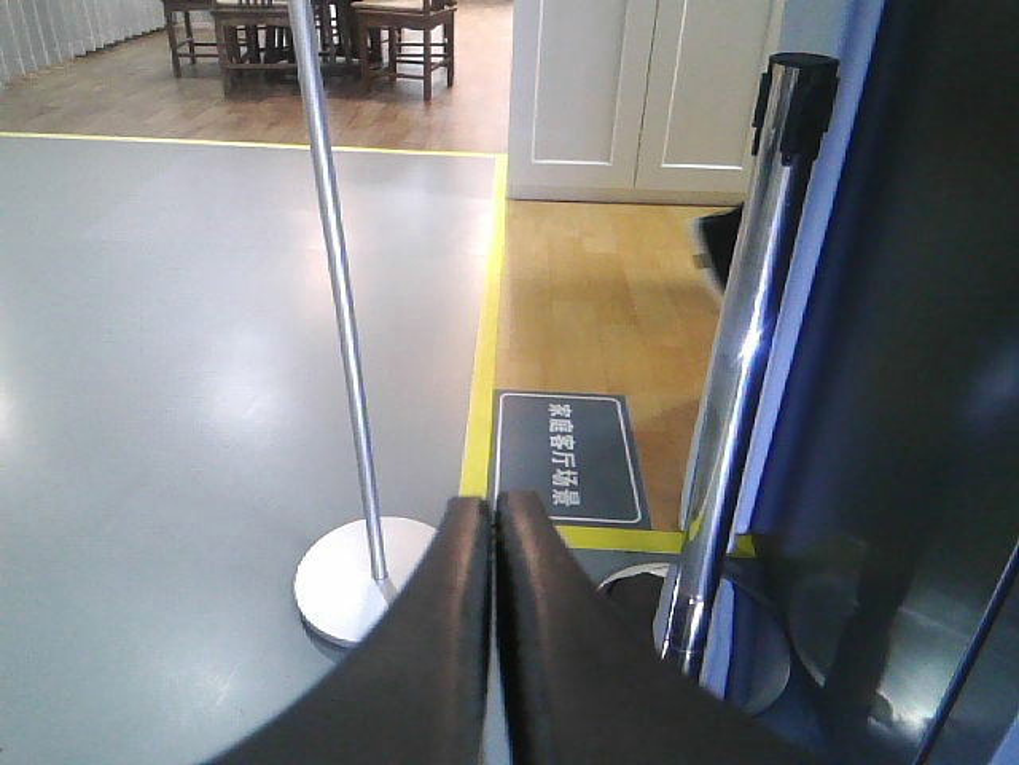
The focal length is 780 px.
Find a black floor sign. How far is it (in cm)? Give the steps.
Location: (564, 445)
Edges: (496, 456), (638, 462)
Size in pixels = sqrt((638 - 496)**2 + (462 - 456)**2) = 142 px
Real size ~ 28.8 cm
Distance = focal length * real size / size in pixels = 780 * 28.8 / 142 = 158.2 cm
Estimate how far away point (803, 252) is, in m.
1.093
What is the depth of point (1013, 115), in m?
0.707
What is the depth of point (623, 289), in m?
2.296
